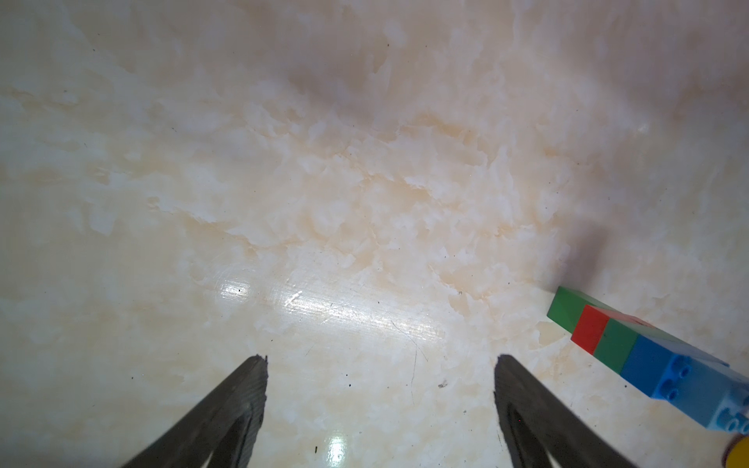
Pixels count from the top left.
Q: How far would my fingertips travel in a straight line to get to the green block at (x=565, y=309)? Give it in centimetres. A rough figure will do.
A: 23 cm.
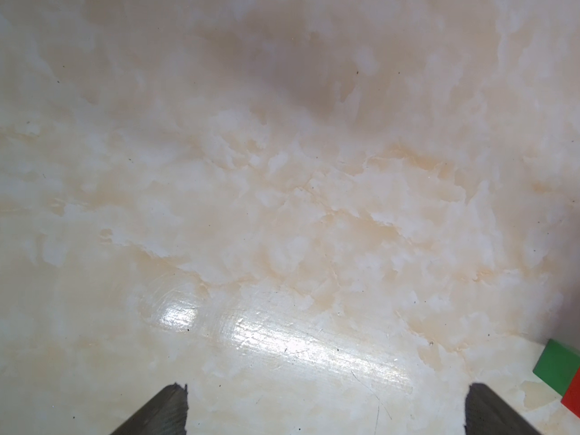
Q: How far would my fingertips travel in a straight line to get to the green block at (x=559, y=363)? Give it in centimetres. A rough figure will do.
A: 24 cm.
